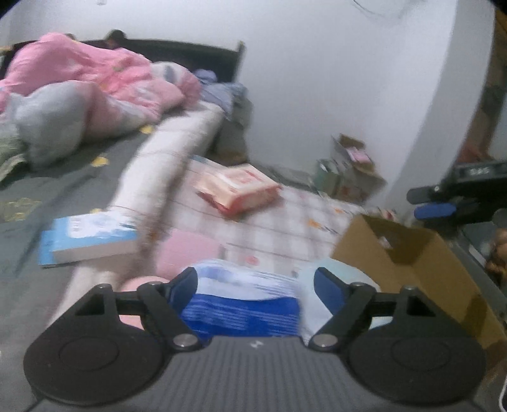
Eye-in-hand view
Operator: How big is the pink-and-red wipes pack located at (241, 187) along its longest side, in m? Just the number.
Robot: 0.186
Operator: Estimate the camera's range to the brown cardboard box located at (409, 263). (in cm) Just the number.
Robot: 51.5
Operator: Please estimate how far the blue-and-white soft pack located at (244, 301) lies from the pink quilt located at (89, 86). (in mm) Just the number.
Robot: 563
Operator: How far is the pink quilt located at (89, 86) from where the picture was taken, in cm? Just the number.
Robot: 38.0
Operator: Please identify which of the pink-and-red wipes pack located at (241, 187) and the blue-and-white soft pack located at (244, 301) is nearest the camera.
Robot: blue-and-white soft pack
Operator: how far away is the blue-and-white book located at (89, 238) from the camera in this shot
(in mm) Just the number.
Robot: 220
